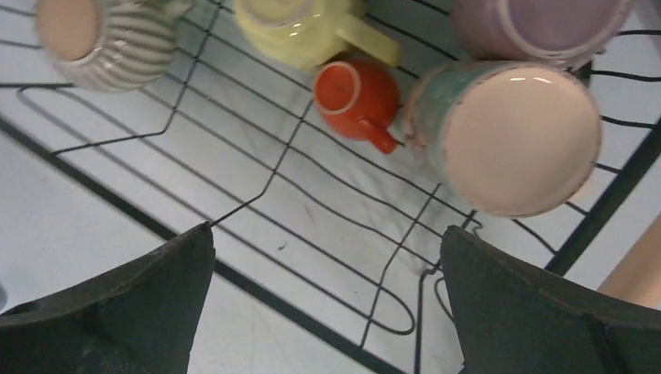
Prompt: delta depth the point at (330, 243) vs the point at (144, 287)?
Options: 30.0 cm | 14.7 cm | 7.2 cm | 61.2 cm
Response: 30.0 cm

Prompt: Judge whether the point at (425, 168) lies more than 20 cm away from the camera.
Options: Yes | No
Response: Yes

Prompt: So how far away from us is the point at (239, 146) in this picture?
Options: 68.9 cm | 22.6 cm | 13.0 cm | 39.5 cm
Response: 39.5 cm

